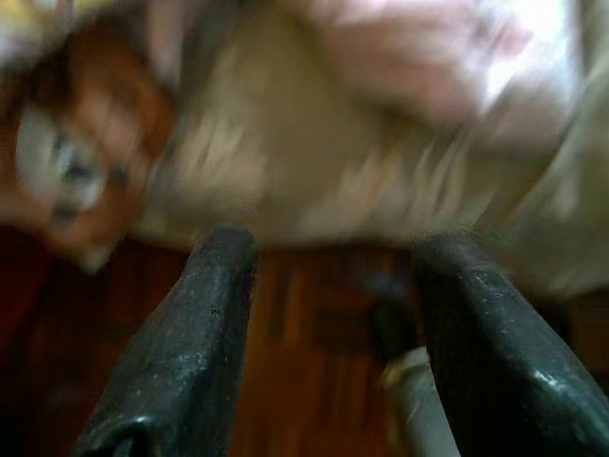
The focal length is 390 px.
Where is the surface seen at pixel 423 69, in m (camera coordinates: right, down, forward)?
(0.058, -0.079, 0.187)

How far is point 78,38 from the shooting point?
0.621 feet

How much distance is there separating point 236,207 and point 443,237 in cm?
20.7

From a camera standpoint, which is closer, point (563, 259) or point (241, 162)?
point (241, 162)

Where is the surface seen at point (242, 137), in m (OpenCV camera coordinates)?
(-0.042, -0.060, 0.251)

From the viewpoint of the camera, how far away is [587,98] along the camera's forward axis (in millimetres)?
221

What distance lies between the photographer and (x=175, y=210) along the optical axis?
0.972 ft

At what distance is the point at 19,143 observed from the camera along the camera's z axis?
0.195m

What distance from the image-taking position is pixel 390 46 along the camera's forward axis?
0.614 ft

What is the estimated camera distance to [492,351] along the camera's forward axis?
0.198 ft

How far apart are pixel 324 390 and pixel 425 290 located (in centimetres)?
62.5

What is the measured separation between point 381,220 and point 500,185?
3.24 inches

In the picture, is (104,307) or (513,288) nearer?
(513,288)

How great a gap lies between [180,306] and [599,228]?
1.033 ft

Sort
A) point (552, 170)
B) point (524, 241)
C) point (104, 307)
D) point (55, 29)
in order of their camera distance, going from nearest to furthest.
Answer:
1. point (55, 29)
2. point (552, 170)
3. point (524, 241)
4. point (104, 307)

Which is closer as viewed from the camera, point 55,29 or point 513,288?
point 513,288

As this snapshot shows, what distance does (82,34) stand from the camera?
0.189 meters

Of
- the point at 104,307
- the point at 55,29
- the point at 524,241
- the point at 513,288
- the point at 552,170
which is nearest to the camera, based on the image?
the point at 513,288

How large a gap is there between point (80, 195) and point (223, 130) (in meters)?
0.093

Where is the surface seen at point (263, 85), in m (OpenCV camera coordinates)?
(-0.027, -0.090, 0.240)

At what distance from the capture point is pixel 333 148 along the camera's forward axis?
0.248m

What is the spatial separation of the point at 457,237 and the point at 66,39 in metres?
0.201

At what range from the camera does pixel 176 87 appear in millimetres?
235
